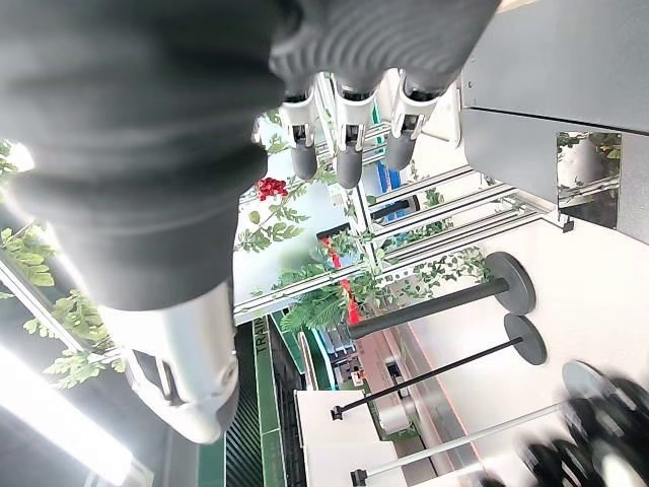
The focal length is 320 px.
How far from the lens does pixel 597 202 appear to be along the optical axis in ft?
1.701

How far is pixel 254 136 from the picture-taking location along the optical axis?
0.216 ft

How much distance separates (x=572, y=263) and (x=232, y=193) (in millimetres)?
1457

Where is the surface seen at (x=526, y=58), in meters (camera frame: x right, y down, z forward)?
(0.390, -0.360, 0.573)

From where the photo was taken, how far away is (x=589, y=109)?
481 mm

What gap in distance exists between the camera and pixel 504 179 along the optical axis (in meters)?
0.753

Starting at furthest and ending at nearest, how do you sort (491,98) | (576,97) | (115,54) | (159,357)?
(491,98) > (576,97) > (159,357) > (115,54)

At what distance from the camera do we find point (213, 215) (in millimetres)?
63

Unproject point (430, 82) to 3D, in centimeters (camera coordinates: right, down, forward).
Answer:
(3.5, -5.1, 9.3)

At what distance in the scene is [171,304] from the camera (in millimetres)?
65

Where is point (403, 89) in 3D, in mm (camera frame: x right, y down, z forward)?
(33, -60, 114)

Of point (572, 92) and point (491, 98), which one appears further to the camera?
point (491, 98)

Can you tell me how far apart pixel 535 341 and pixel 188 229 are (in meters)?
1.841

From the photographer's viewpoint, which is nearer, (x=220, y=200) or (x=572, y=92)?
(x=220, y=200)

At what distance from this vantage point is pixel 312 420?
3.915 ft

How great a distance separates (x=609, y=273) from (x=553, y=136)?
2.413ft

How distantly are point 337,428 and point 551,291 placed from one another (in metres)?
1.025

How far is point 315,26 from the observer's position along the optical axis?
0.066 metres

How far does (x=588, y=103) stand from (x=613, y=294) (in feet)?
2.803

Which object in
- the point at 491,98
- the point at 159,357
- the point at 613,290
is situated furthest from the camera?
the point at 613,290

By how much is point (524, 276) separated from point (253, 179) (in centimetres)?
168.2

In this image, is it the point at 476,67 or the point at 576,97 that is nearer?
the point at 576,97

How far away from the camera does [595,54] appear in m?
0.441
